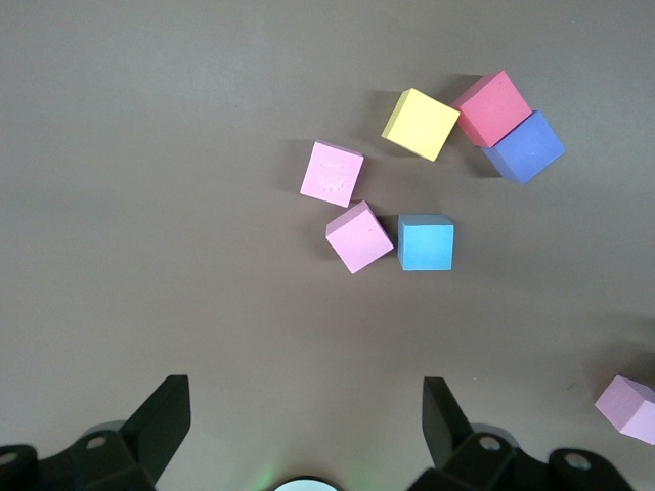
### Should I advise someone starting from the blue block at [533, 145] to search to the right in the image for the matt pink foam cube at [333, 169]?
no

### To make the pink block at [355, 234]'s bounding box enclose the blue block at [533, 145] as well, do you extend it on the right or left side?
right

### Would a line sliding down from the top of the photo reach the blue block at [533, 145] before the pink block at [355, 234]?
yes

